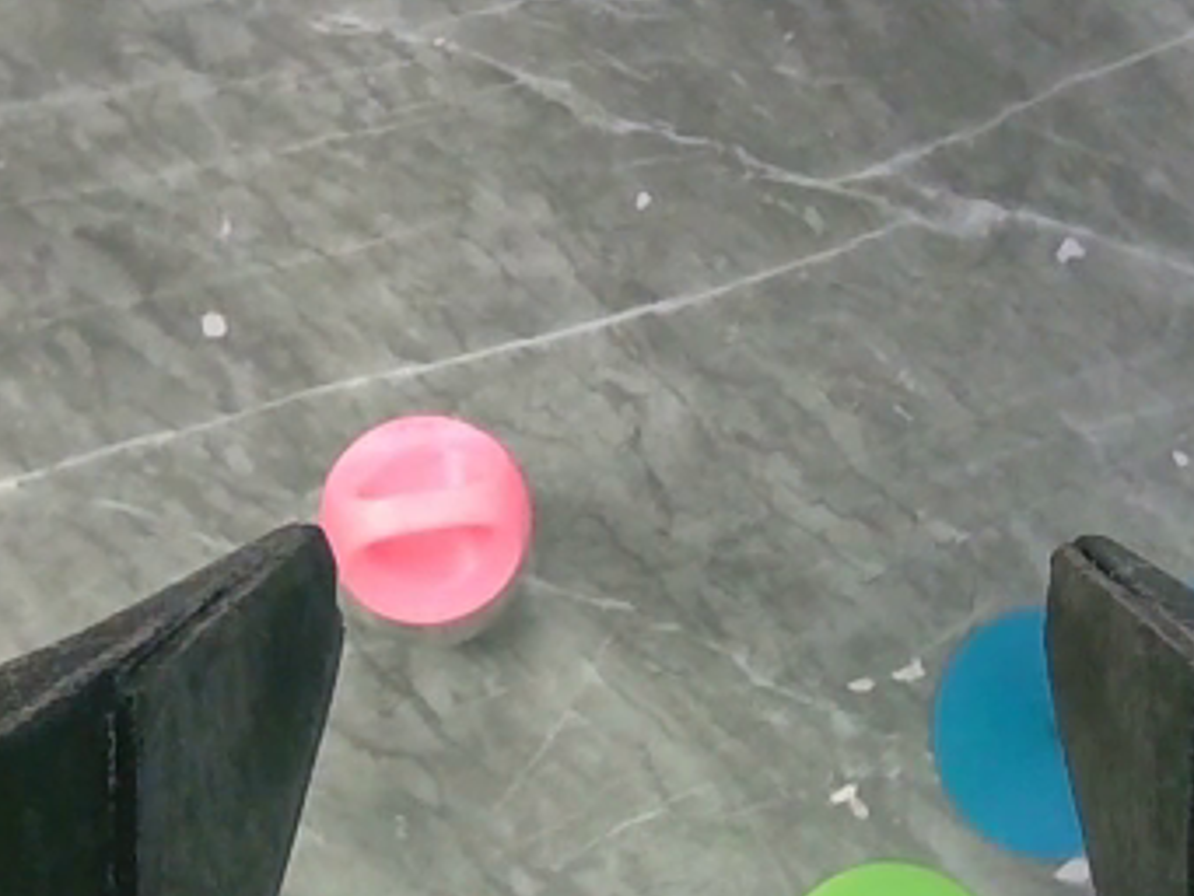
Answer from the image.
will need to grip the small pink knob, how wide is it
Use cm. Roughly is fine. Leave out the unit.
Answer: 4
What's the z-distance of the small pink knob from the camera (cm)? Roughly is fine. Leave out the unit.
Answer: 27
